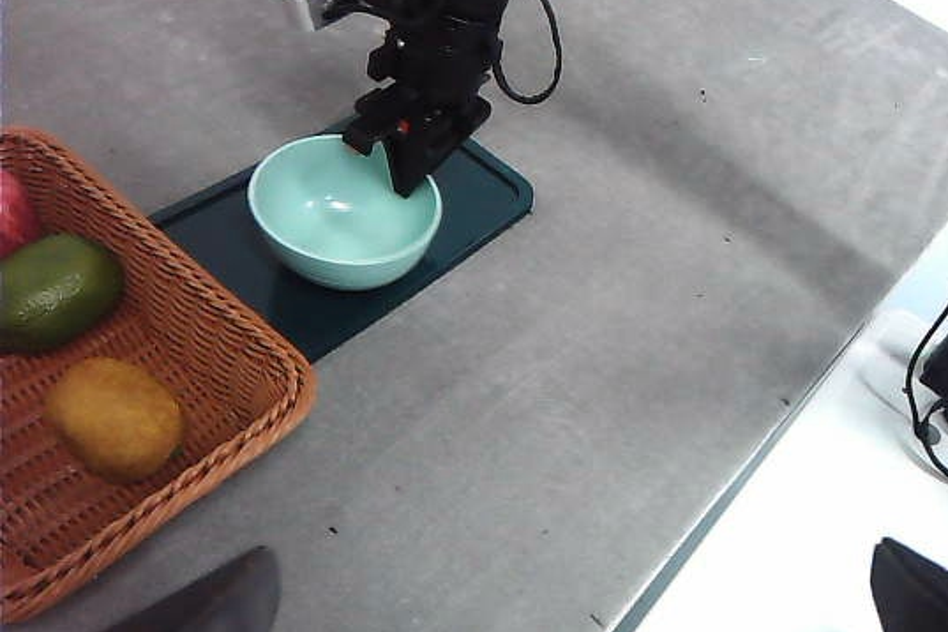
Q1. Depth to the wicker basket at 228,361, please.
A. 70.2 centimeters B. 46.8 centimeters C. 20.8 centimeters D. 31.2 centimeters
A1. B

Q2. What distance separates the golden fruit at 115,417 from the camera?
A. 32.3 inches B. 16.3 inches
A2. B

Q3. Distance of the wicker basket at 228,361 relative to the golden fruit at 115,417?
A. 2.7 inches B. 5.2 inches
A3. A

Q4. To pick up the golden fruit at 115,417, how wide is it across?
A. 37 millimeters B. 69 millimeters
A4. B

